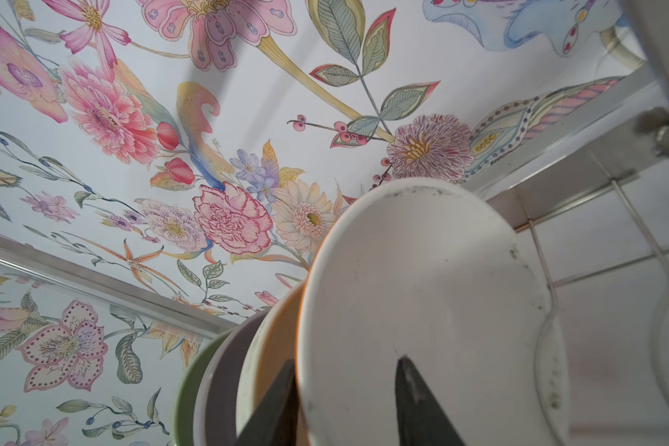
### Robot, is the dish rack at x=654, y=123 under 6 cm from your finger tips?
nope

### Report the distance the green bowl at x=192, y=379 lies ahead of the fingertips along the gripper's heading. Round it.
Roughly 8 cm ahead of the tips.

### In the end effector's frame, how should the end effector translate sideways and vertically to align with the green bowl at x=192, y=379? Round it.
Go 12 cm left and 12 cm down.

